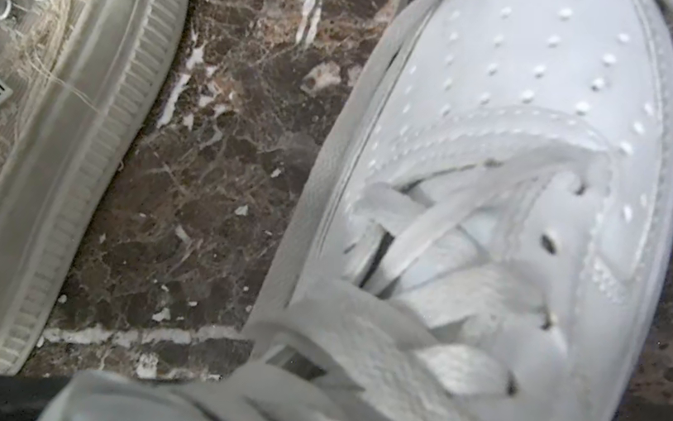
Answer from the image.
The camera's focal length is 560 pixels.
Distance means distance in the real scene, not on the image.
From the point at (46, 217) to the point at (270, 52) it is 11.5 centimetres.
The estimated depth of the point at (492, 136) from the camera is 12.3 centimetres.
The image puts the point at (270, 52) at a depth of 24.4 centimetres.
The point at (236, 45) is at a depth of 25.3 centimetres.
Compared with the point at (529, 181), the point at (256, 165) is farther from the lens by 11.2 centimetres.
